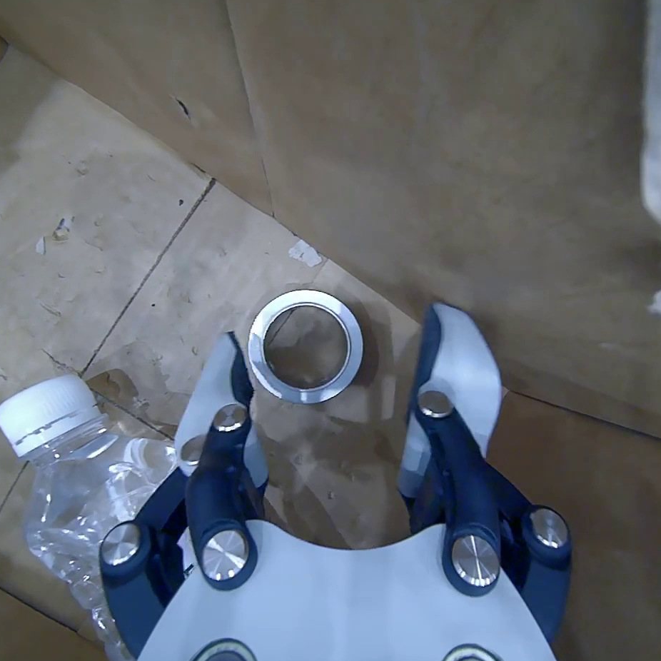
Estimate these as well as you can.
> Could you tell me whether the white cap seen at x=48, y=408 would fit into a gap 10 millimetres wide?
no
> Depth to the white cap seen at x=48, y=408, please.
approx. 121 millimetres
